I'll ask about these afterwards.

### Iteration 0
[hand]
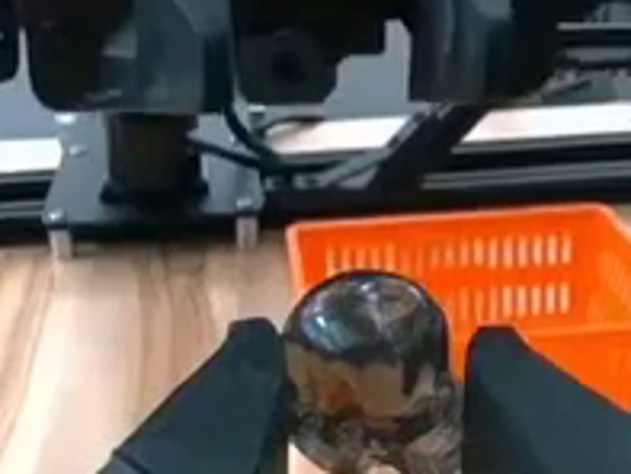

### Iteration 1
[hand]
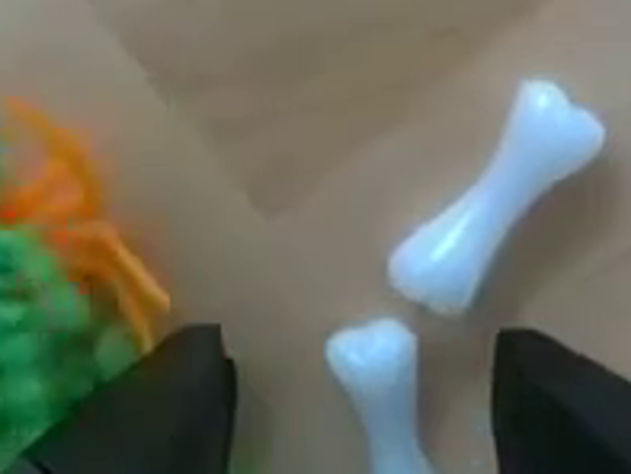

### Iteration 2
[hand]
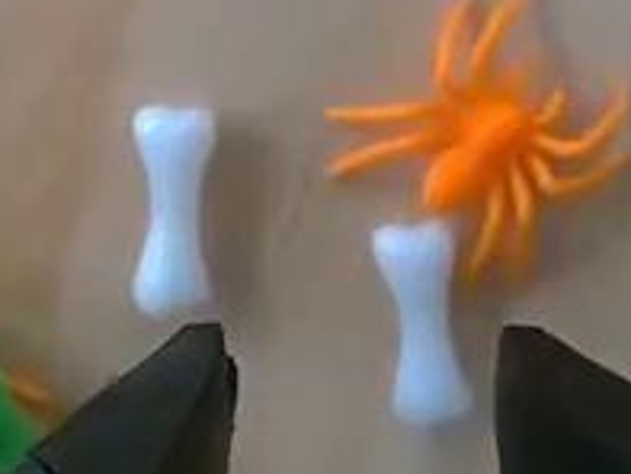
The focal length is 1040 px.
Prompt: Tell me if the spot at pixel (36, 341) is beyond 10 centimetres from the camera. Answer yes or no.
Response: Yes

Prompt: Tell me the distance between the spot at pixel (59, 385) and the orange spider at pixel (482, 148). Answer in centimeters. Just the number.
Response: 6.0

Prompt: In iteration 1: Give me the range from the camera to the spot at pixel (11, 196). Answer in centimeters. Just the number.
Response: 10.6

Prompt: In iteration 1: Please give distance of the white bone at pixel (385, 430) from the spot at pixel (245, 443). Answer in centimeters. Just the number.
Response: 1.5

